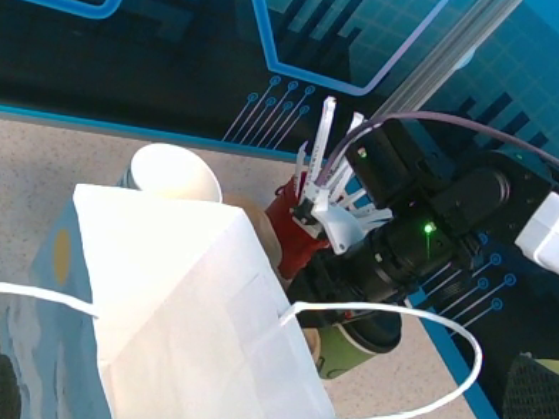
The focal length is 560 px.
- Tell me how far into the scene the surface at [50, 237] sits, measured from the camera. [centimetres] Roughly is fine.
- Somewhere near 29 centimeters.
- Tell me how far into the scene the surface at [240, 301] sits, measured from the camera. [centimetres] Roughly is fine.
- Somewhere near 34 centimeters.
- Tell me how far into the scene the surface at [407, 262] sits, measured from the camera. [centimetres] Roughly is fine.
- Somewhere near 47 centimeters.
- Tell me how far into the scene the surface at [56, 123] sits, measured from the camera. [centimetres] Roughly is fine.
- Somewhere near 70 centimeters.
- Tell me how far into the scene the surface at [464, 348] sits, measured from the camera. [centimetres] Roughly is fine.
- Somewhere near 89 centimeters.
- Tell me how far into the scene the surface at [324, 257] sits, measured from the camera. [centimetres] Roughly is fine.
- Somewhere near 52 centimeters.
- What's the distance to the surface at [183, 84] from the camera position, in centimetres? Roughly is fine.
- The depth is 78 centimeters.
- Please estimate how far the surface at [50, 237] lies from the surface at [183, 84]. [centimetres] Roughly is fine.
- approx 52 centimeters
